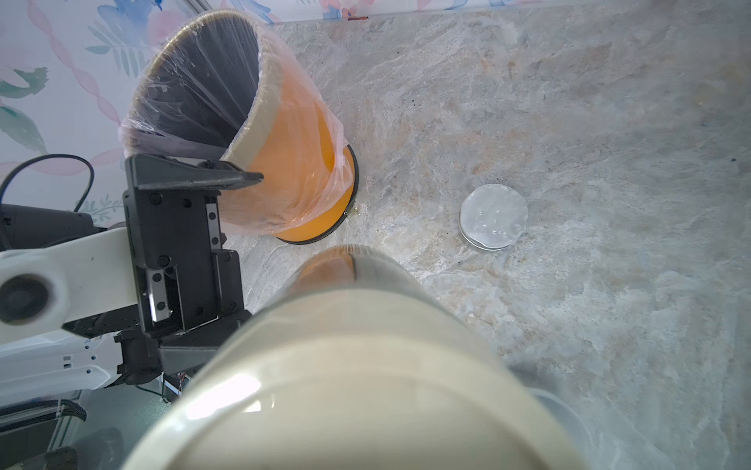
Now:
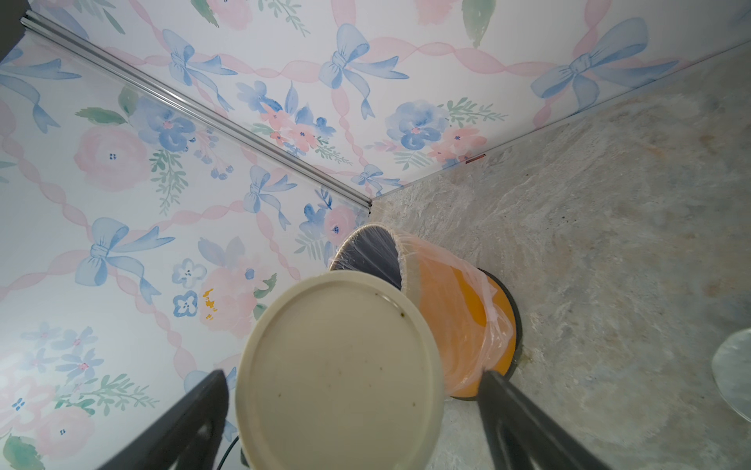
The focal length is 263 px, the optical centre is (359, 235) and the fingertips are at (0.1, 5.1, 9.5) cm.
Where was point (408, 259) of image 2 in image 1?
[271, 59]
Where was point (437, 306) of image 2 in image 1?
[294, 129]
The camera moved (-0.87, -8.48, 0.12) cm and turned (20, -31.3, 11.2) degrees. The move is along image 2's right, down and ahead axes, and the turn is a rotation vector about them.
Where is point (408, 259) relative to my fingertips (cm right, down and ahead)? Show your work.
Match in image 1: (271, 59)
Lens distortion: small, but non-square pixels can throw off triangulation
Depth ≈ 33.4 cm
Right of the camera ≈ 6.2 cm
Down from the camera ≈ 2.8 cm
From the fingertips = (right, down, depth) - fingertips = (6.2, 2.8, 33.4) - (0.1, 5.1, 9.5) = (6.1, -2.3, 23.9) cm
Would the fingertips close on that exact spot? no
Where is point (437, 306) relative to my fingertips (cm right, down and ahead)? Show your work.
Match in image 1: (294, 129)
Lens distortion: small, but non-square pixels can throw off triangulation
Depth ≈ 33.4 cm
Right of the camera ≈ 10.0 cm
Down from the camera ≈ 8.4 cm
From the fingertips = (right, down, depth) - fingertips = (10.0, 8.4, 33.4) - (0.1, 5.1, 9.5) = (9.9, 3.3, 23.9) cm
Would the fingertips close on that exact spot? no
